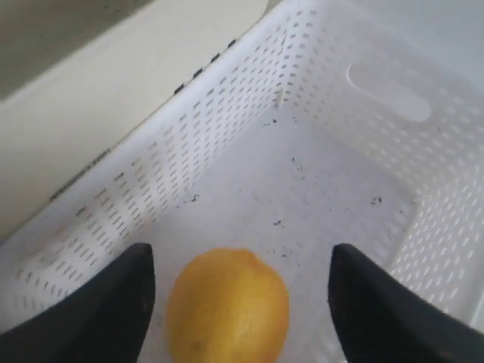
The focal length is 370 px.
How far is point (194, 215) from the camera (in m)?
0.230
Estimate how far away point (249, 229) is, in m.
0.230
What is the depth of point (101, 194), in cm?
15.1
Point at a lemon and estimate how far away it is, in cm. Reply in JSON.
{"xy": [228, 310], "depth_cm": 16.1}
